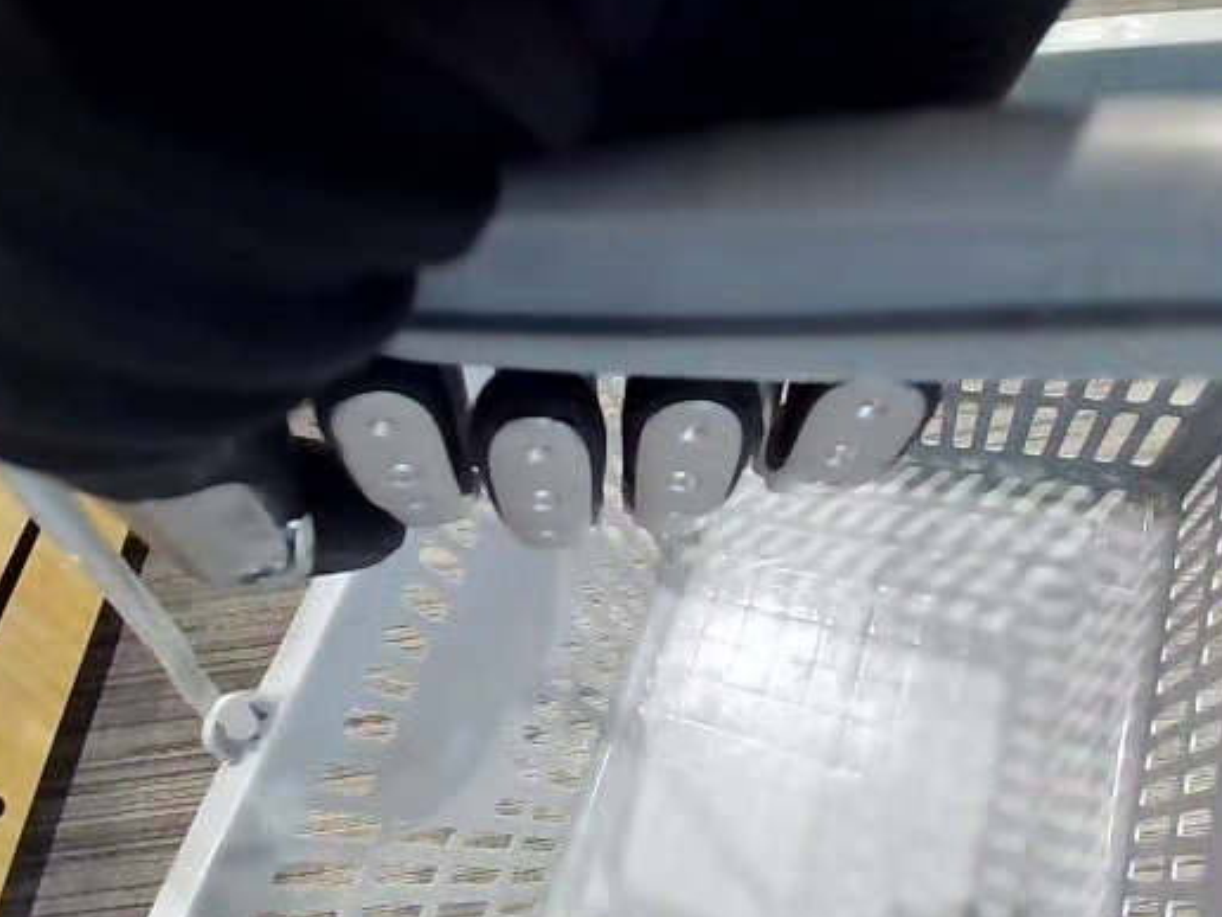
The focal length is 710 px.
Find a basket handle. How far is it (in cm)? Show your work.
Position in the image: (879, 245)
Edges: (856, 124), (856, 375)
Apparent span = 375 - 124 = 251 px
Actual span: about 1.9 cm
Distance = focal length * actual span / apparent span = 710 * 1.9 / 251 = 5.4 cm
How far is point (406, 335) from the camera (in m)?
0.072
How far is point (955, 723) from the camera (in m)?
0.308
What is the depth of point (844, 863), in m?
0.304
